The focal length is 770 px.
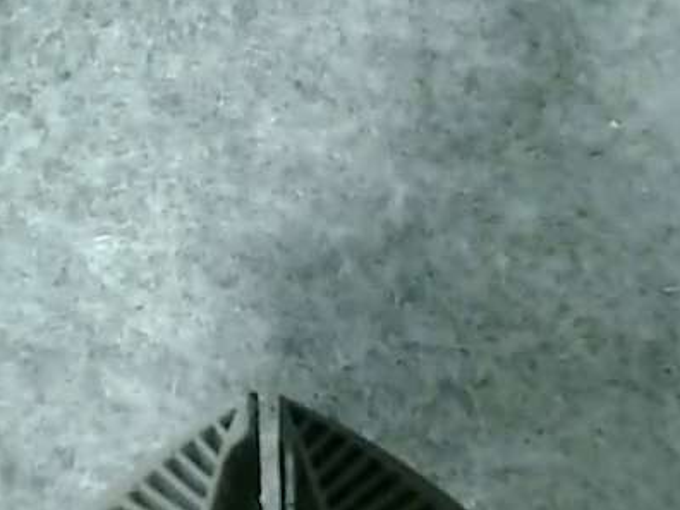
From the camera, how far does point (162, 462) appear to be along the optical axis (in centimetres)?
10.3

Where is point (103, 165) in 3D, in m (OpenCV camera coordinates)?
(-0.044, -0.017, 0.146)

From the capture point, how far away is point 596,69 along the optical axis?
0.143m

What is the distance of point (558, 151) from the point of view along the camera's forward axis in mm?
142

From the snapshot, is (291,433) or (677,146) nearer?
(291,433)

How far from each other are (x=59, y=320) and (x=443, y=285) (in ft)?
0.235

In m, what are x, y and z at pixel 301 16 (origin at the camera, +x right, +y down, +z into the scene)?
(-0.007, -0.044, 0.147)

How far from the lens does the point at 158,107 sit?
14.7cm

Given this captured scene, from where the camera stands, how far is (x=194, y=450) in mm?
108

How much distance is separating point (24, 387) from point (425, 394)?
7.4 cm

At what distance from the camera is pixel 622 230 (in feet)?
0.461

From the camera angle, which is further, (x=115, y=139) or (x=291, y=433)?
(x=115, y=139)

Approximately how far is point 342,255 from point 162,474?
0.185ft

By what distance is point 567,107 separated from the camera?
143 mm

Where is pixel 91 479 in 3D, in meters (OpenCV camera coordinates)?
(-0.046, 0.041, 0.142)

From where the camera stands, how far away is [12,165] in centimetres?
14.7

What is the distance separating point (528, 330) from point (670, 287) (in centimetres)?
2.7

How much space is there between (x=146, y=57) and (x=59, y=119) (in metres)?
0.020

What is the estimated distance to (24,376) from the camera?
0.473 ft

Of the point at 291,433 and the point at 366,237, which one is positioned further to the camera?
the point at 366,237
